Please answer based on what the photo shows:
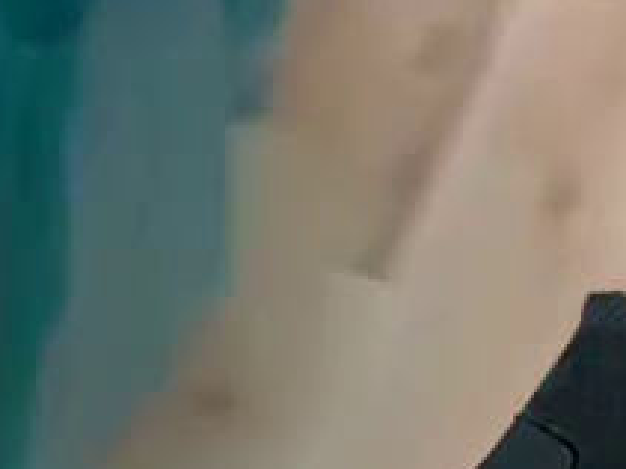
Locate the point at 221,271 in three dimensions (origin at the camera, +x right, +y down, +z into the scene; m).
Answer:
(-0.031, 0.013, 0.370)

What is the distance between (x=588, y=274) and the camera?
0.34m

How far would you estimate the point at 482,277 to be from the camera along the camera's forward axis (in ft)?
1.16

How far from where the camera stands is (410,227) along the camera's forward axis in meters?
0.37

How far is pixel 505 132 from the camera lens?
0.39 m

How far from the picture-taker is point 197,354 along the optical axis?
0.36m

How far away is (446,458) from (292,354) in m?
0.07

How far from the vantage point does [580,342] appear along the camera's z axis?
3.50 inches

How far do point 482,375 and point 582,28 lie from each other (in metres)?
0.17

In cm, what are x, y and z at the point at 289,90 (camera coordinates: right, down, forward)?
(-0.9, -6.1, 42.1)

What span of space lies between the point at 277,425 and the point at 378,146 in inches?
4.73

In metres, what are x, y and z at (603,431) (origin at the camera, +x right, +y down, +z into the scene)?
(0.021, 0.015, 0.069)

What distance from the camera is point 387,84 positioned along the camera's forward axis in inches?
16.27

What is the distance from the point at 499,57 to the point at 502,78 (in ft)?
0.04

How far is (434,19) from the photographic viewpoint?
430 millimetres

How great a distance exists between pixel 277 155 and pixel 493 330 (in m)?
0.12

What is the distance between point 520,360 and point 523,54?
14.6 centimetres

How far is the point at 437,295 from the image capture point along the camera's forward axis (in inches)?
13.92
